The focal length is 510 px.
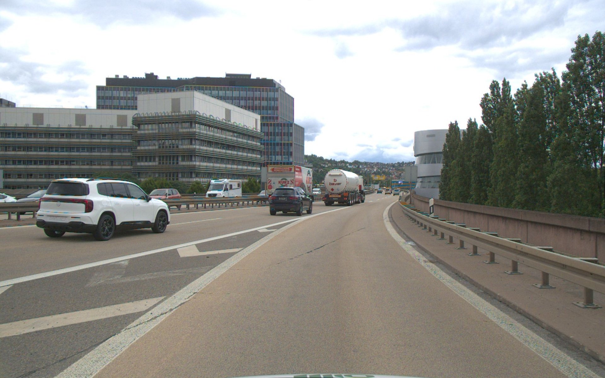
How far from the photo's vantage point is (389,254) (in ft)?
41.6

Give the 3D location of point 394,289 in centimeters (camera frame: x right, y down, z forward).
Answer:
(142, 160, 827)

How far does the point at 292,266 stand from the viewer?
10.5 meters

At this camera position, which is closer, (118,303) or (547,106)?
(118,303)

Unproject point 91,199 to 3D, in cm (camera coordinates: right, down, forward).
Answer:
(-582, 35, 1368)

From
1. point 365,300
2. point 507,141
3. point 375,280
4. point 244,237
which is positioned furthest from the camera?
point 507,141

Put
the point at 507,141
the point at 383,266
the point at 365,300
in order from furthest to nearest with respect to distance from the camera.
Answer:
the point at 507,141, the point at 383,266, the point at 365,300

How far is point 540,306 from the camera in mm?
6788

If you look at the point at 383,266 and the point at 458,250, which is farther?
the point at 458,250

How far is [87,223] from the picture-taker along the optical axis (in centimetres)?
1337

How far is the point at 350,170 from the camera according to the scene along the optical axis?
186 feet

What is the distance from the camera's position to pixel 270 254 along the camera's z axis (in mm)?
12157

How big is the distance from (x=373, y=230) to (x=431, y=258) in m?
7.62

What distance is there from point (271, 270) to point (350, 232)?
30.9 feet

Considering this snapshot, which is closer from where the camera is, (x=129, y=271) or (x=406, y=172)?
(x=129, y=271)

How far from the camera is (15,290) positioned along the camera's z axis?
7.43m

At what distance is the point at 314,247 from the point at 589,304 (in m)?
8.07

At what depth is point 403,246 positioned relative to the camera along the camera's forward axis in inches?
581

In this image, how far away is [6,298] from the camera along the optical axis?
691cm

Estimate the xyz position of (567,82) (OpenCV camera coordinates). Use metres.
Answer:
(19.18, -7.29, 37.61)

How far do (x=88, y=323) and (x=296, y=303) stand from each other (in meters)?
2.66

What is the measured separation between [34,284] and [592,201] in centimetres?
3644

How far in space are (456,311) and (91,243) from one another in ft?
33.6
